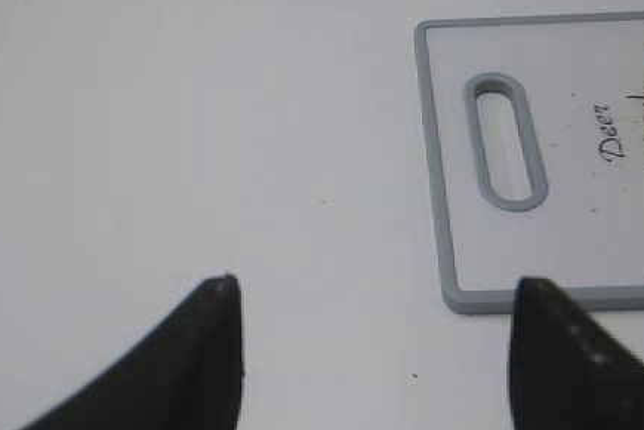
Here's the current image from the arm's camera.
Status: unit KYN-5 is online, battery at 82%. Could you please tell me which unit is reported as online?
Unit KYN-5.
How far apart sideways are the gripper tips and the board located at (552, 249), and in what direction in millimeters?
right: 101
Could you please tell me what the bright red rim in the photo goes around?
The rim is actually grey rather than red, and it goes around a pale board.
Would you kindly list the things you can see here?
I can see a pale board with a grey rim, a white surface with a few dark specks, and two dark gripper fingers.
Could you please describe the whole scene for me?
A pale board with a grey rim and an oval handle slot lies on a plain white surface, partly cut off by the right edge of the photo. Some dark script lettering can be seen on it, along with a few small specks. Two dark, blurry gripper fingers reach in from the bottom of the view.
